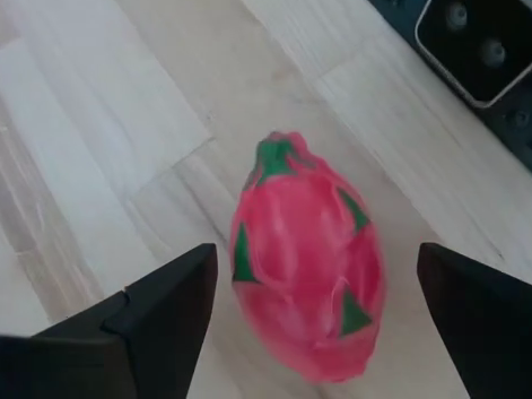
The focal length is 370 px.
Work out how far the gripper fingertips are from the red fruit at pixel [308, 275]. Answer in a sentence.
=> The red fruit at pixel [308, 275] sits 18 mm from the gripper's fingertips.
